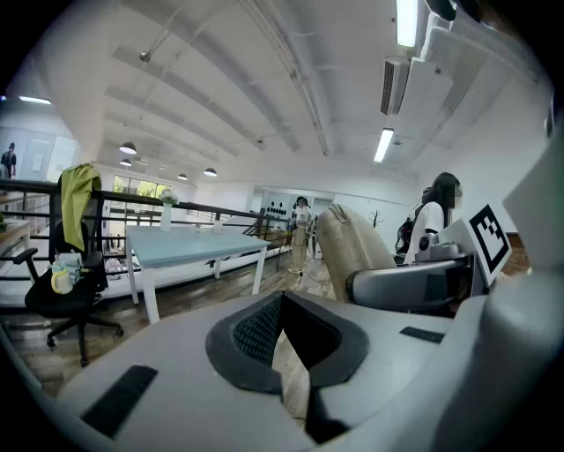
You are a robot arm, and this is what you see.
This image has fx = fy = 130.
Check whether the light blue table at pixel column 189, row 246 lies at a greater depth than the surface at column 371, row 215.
Nope
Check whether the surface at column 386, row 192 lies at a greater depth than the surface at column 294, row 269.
Yep
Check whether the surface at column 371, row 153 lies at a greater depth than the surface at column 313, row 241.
Yep
